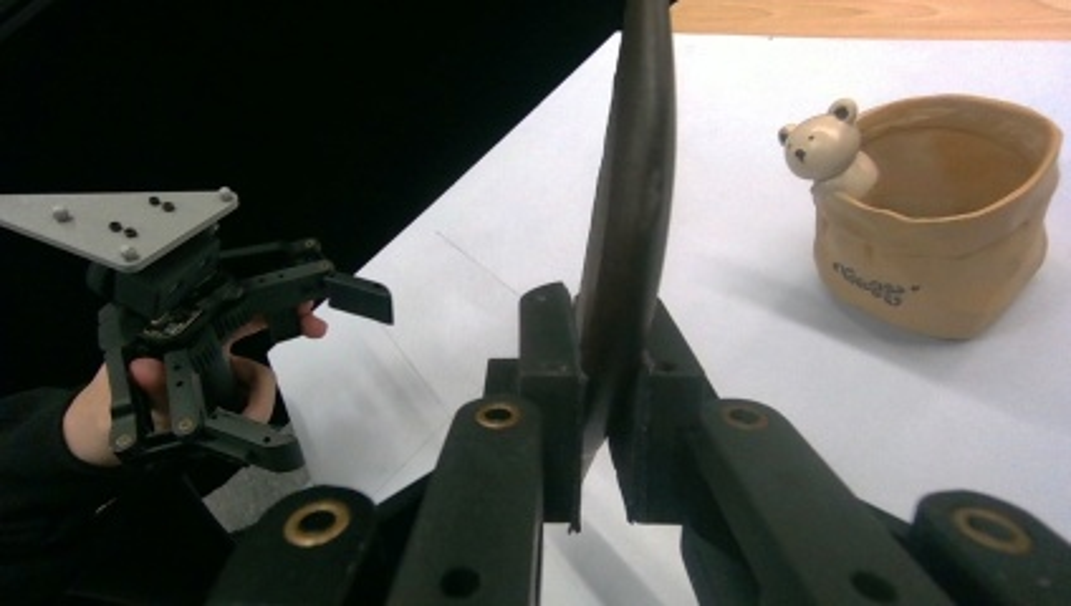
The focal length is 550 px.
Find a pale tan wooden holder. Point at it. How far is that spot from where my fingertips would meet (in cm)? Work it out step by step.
Where the fingertips would meet: at (578, 334), depth ~ 11.2 cm
Pale tan wooden holder: at (928, 248), depth ~ 19.9 cm
Forward = object depth - fingertip depth = 19.9 - 11.2 = 8.7 cm
Right of the fingertips ~ 13.5 cm
Down from the fingertips ~ -2.6 cm
Distance = sqrt(forward**2 + right**2 + down**2) = sqrt(8.7**2 + 13.5**2 + (-2.6)**2) = 16.3 cm
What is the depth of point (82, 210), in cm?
22.9
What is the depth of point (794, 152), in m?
0.217
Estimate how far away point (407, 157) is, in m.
1.122
